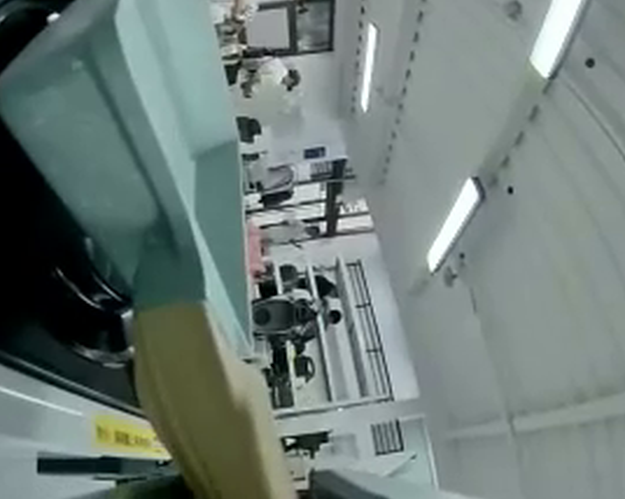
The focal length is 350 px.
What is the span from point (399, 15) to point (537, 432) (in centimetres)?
427.4

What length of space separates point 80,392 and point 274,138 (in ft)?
16.162

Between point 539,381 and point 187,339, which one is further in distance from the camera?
point 539,381

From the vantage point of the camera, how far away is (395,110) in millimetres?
4529

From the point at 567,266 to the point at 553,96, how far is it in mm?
1105

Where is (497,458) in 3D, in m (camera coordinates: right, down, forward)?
(1.792, 1.857, 2.784)

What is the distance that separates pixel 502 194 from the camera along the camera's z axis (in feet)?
9.263

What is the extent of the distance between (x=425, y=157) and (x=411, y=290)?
1.546m

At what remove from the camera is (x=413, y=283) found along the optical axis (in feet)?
13.347

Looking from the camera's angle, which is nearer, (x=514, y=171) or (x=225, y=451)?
(x=225, y=451)

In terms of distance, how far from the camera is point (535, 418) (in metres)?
2.287

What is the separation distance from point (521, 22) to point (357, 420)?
12.264 ft

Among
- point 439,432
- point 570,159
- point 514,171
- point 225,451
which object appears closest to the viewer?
point 225,451

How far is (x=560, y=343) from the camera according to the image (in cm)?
223.8

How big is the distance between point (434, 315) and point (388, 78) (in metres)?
2.933

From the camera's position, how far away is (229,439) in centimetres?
7.3

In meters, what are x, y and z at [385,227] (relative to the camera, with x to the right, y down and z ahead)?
(1.022, -0.317, 4.952)

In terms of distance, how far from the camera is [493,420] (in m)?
2.883

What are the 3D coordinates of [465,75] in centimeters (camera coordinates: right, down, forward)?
(138.1, -157.2, 302.2)

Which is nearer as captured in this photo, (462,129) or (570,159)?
(570,159)

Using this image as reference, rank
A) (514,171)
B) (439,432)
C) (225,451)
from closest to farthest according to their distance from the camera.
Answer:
(225,451), (514,171), (439,432)

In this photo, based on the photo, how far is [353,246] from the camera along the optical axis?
430.5cm

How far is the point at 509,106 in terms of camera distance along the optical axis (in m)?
2.304
